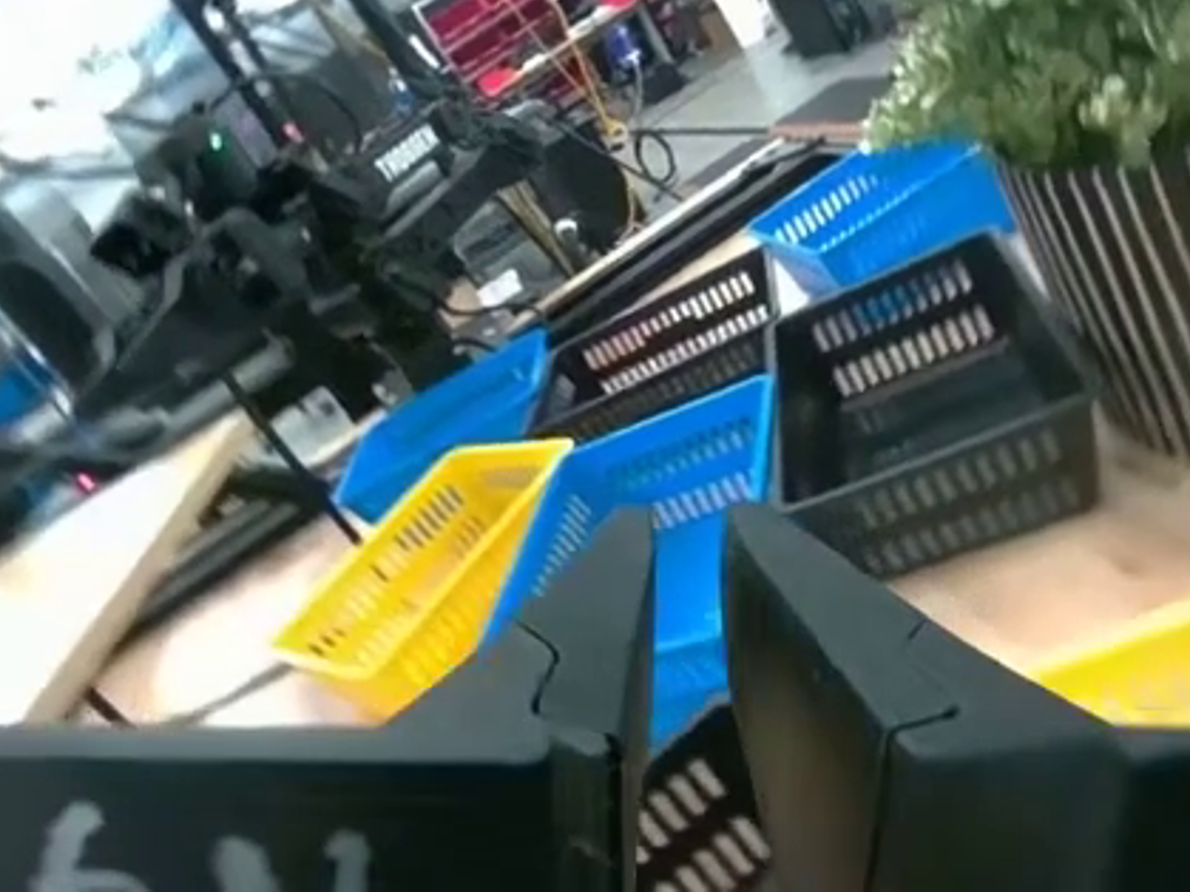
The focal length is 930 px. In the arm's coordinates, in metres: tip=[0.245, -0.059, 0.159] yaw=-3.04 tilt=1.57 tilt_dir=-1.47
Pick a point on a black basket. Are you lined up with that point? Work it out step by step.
Black basket: at (935, 421)
Going straight down, the gripper lands: below the image
Error right in the image: about 0.061 m
Error up in the image: about 0.276 m
Image right, in the arm's axes = (cos(yaw), sin(yaw)) = (cos(-3.04), sin(-3.04)) = (-0.995, -0.101)
Image up, in the arm's axes = (-sin(yaw), cos(yaw)) = (0.101, -0.995)
Move = error right * image right + error up * image up = 0.061 * (-0.995, -0.101) + 0.276 * (0.101, -0.995) = (-0.033, -0.281) m
New position = tip + move = (0.245, -0.059) + (-0.033, -0.281) = (0.212, -0.340) m
Length of the move = sqrt((-0.033)^2 + (-0.281)^2) = 0.283 m
Lined up (within 0.02 m)? 0.283 >= 0.02, so no
